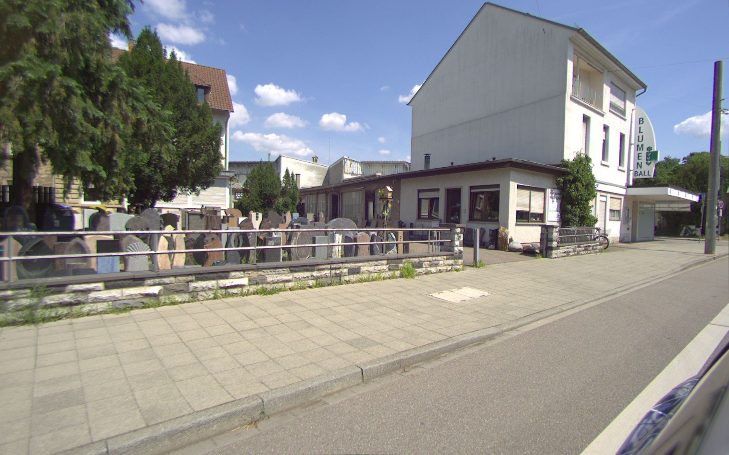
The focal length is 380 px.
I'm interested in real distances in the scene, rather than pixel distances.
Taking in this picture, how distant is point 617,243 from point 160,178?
2413 cm

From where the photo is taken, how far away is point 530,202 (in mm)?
16224

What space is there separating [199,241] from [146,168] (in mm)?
9023

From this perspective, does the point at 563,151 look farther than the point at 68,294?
Yes

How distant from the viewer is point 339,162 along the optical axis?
42506 mm

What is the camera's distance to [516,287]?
7.97 m

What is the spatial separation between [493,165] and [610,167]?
1155 centimetres

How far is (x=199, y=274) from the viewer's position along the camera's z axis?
5.54m

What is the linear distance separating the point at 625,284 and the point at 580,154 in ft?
39.6

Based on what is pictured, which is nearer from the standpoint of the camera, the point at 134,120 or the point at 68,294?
the point at 68,294

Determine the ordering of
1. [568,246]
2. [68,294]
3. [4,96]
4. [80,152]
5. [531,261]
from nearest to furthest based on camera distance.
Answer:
[68,294] → [4,96] → [80,152] → [531,261] → [568,246]

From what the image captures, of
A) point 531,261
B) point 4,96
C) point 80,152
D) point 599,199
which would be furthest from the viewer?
point 599,199

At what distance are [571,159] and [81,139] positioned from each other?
18.8m

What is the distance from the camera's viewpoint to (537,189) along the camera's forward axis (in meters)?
16.5

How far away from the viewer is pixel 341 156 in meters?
41.8

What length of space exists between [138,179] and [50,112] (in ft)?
30.7

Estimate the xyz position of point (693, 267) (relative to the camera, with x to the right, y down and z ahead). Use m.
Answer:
(11.29, 1.44, 12.72)

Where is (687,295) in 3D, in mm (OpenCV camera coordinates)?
(6616, 1405, 7617)

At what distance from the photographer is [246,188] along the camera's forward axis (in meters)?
18.6

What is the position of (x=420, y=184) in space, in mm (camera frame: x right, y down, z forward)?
(3163, -1931, 19534)

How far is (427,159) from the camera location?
24223 millimetres

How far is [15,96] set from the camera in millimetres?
5811
